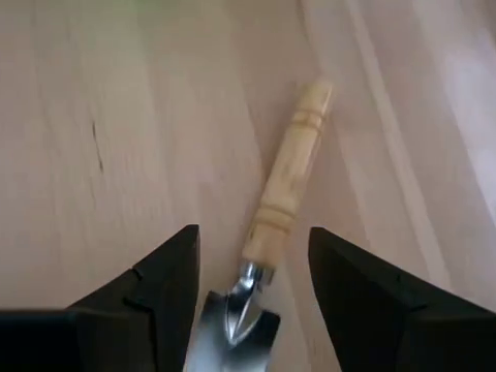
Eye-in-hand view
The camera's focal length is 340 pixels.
- Does this frame include the pale wooden handle?
= yes
